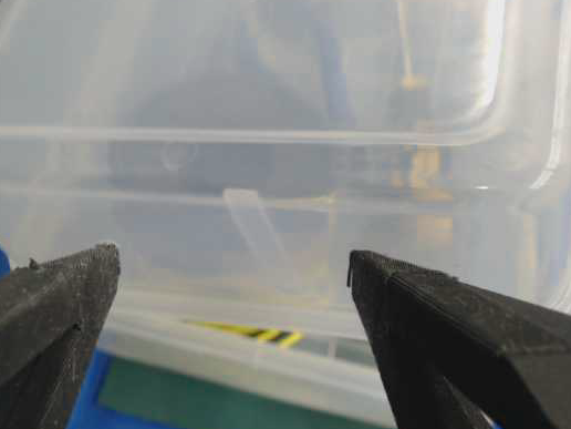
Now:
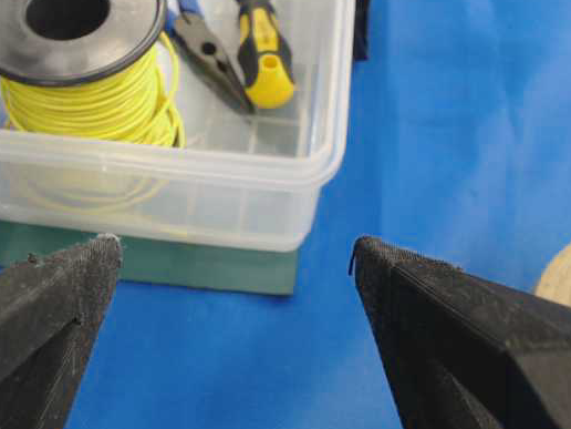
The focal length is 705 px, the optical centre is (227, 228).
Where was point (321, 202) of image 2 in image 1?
hidden
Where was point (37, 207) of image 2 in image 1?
[161, 362]
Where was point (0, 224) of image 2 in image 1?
[119, 363]
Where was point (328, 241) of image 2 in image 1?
hidden
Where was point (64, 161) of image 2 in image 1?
[203, 352]
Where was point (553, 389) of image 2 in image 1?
on the gripper
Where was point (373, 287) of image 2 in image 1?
on the gripper
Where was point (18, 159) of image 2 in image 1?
[152, 340]
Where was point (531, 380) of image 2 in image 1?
on the gripper
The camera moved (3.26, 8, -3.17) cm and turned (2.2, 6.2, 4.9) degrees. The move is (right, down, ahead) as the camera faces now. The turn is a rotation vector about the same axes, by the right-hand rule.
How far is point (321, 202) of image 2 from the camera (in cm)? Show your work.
Match in image 1: hidden, so can't triangulate
Depth ≈ 34.7 cm
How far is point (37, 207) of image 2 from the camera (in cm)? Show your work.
Match in image 1: (161, 362)
Lens distortion: small
Corrected for the turn = (161, 362) rotated by (-2.2, -6.2, -4.9) degrees = (95, 401)
Parallax in y = 401 − 207 = 194 px
Pixels from centre = 401 − 228 = 173 px
Depth = (focal length × move down − pixels from centre × move ahead) ÷ parallax = (705 × 8 − 173 × (-3.17)) ÷ 194 = (5640 − (-548.41)) ÷ 194 = 6188.41 ÷ 194 = 31.9 cm
